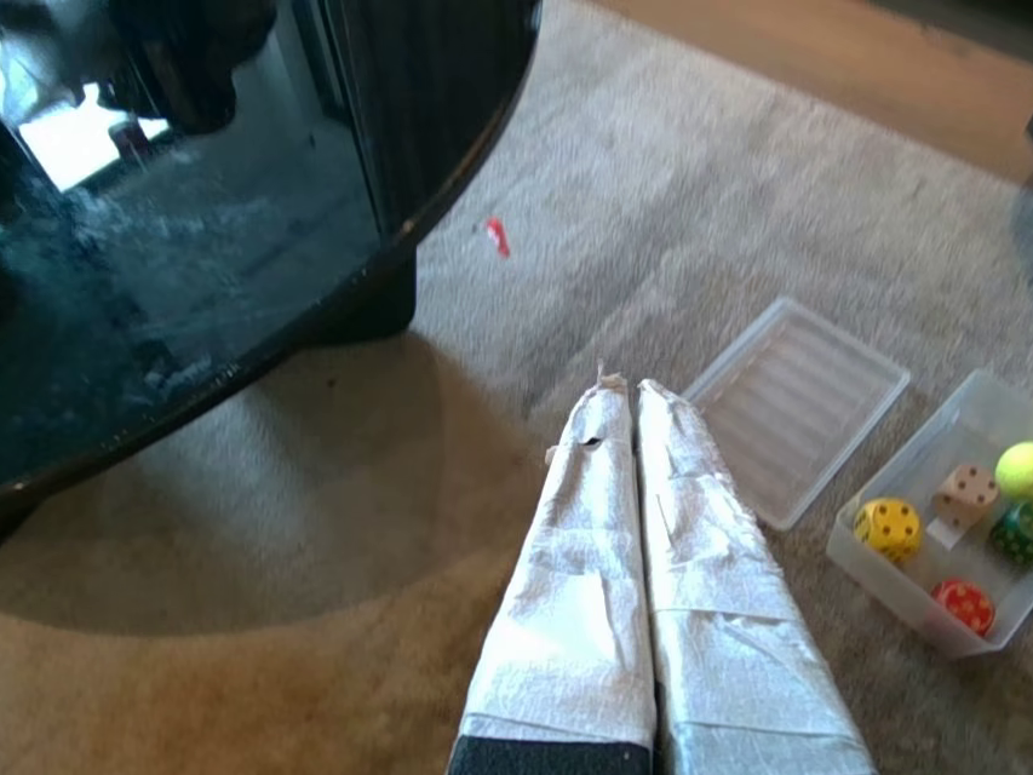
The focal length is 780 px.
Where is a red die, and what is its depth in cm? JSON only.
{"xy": [960, 597], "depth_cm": 73.3}
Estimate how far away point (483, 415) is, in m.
0.896
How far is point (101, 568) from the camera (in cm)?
80.2
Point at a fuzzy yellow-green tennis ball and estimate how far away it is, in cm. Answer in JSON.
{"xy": [1031, 468], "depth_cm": 80.0}
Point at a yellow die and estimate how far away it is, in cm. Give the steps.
Position in the image: (890, 534)
Opposite edges: (861, 507), (920, 545)
Size in pixels = √((920 − 861)² + (545 − 507)²) = 70 px
Physical size ≈ 6.5 cm
Distance from the camera = focal length × physical size / size in pixels = 780 × 6.5 / 70 = 72.4 cm
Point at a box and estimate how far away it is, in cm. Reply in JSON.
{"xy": [987, 419], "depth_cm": 86.3}
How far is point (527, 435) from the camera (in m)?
0.882
